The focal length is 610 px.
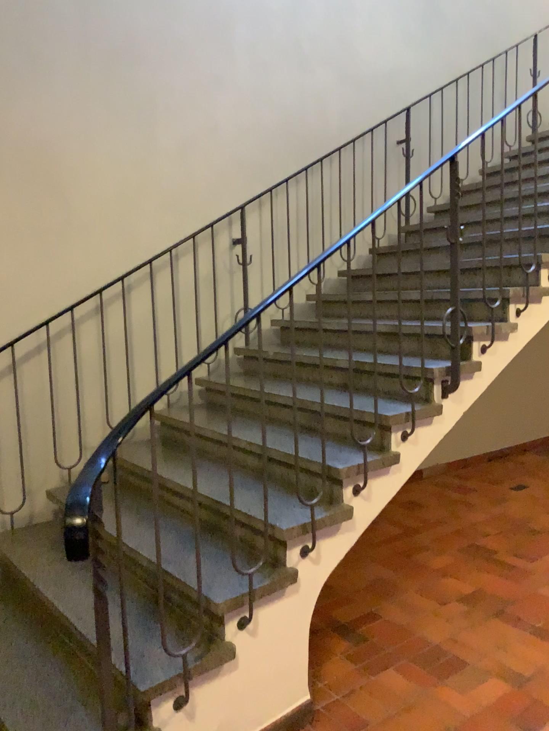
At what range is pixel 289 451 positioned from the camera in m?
2.83

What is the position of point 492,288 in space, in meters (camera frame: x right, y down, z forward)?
(1.10, -0.35, 3.06)

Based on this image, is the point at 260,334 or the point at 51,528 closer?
the point at 51,528

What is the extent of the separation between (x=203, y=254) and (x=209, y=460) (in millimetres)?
1524

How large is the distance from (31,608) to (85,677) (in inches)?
21.9

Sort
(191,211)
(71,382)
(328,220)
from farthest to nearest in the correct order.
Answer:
1. (328,220)
2. (191,211)
3. (71,382)

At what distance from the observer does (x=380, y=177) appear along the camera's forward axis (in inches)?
187

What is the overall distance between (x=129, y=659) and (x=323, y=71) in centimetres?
404

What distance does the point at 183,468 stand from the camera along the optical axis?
300cm

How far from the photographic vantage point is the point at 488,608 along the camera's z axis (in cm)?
314

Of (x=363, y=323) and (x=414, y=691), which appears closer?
(x=414, y=691)

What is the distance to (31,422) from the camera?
338 cm

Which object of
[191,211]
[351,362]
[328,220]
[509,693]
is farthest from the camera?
[328,220]

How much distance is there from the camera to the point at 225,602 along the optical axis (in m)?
2.05

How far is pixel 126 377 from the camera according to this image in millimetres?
3709

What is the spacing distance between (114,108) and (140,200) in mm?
526

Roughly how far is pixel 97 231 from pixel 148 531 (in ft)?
6.02

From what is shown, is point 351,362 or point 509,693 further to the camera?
point 351,362

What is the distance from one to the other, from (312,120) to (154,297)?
5.96ft

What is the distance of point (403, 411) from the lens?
2598 mm

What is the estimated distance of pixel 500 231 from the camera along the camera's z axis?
3.68 metres

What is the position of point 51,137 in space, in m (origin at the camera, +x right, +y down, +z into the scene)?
(-1.21, -1.20, 3.33)

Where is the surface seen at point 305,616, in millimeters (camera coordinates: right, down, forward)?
(125, 995, 2340)
